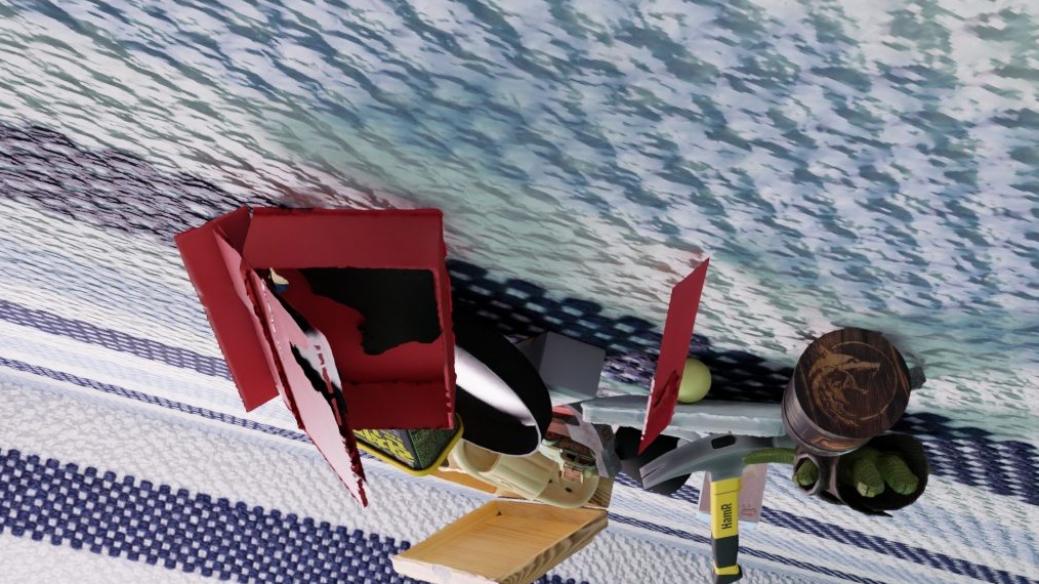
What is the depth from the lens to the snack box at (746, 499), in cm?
121.3
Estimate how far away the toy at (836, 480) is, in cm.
91.4
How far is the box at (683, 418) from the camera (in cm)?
90.3
